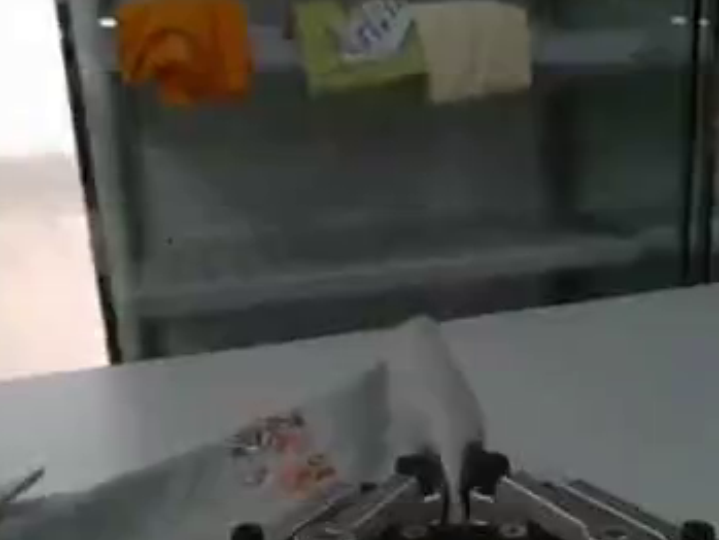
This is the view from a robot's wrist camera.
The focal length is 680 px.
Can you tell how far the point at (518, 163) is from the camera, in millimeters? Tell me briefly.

In this image, the depth of the point at (518, 163) is roughly 1559 mm.

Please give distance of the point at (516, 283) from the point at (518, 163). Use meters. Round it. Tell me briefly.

Taking depth into account, the point at (516, 283) and the point at (518, 163) are 0.28 m apart.

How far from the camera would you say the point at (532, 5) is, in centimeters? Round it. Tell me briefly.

Looking through the camera, the point at (532, 5) is about 154 cm away.

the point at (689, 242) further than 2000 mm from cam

no

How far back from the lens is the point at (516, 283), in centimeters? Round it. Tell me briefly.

The point at (516, 283) is at a depth of 155 cm.

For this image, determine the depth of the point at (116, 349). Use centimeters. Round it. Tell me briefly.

From the lens, the point at (116, 349) is about 96 cm away.

